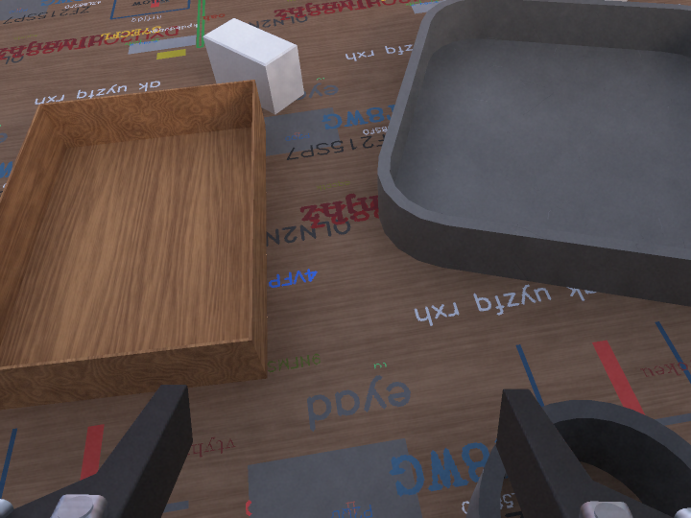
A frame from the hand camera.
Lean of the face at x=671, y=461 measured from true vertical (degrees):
0°
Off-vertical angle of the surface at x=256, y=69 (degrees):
0°
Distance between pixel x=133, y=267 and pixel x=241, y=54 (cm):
18 cm
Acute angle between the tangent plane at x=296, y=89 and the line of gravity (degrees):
0°
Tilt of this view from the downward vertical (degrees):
38°
